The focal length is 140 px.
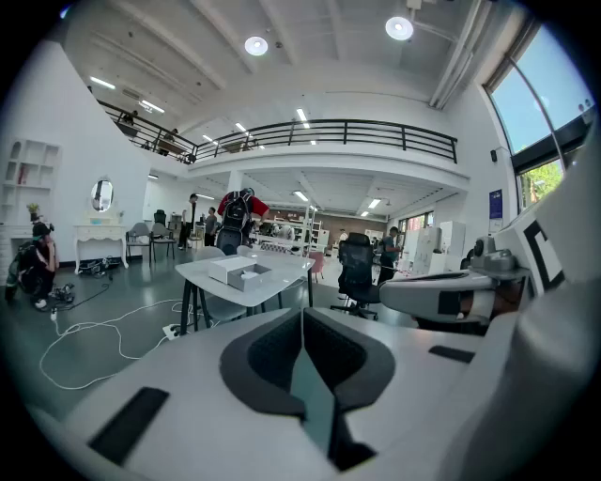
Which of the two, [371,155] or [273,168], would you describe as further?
[273,168]

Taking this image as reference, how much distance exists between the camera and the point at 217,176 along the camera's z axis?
379.5cm

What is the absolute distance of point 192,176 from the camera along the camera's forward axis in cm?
380.3

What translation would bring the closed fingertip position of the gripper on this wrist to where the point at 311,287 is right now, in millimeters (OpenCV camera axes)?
(112, 483, 1463)

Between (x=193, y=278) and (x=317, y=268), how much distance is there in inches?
121.39

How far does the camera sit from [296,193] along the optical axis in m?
4.713

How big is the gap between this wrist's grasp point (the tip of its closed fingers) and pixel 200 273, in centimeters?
81.2

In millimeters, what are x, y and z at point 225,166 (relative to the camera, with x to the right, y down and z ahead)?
(-2032, -1994, 3345)

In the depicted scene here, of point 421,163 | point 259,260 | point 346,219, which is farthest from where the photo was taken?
point 346,219

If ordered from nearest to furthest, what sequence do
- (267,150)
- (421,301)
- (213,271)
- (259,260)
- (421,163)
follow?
(421,301), (213,271), (259,260), (421,163), (267,150)

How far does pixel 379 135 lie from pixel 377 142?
0.682 ft

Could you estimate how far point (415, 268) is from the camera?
332.1 cm

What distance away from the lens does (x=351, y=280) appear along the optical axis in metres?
1.678

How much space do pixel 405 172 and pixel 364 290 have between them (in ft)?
7.865

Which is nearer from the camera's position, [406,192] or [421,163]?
[421,163]

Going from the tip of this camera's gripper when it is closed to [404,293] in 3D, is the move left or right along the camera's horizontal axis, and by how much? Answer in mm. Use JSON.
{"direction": "right", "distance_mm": 82}

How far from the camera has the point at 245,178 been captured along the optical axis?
434.0cm

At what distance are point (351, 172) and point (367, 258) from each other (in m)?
1.889

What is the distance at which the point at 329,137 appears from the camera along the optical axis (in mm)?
2744

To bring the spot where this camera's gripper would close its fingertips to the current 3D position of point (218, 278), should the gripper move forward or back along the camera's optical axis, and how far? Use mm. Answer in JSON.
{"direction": "forward", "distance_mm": 532}

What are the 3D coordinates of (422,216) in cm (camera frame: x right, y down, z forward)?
(432.8, -84.4, 413.9)

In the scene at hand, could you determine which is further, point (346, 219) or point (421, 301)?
point (346, 219)

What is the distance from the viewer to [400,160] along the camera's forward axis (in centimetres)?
218.3

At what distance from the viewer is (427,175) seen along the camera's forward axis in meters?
2.100

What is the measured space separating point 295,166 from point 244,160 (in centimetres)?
141.1

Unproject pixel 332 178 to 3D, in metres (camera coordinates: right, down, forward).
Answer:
(0.892, -1.731, 3.717)

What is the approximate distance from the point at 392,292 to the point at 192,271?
3.016ft
